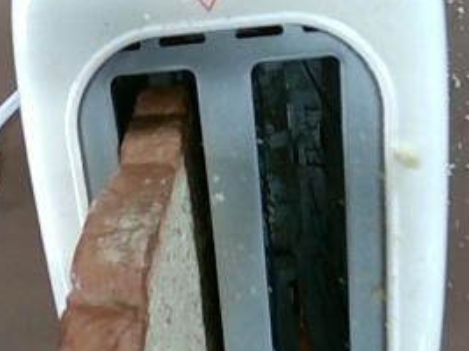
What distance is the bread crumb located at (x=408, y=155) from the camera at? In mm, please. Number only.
196

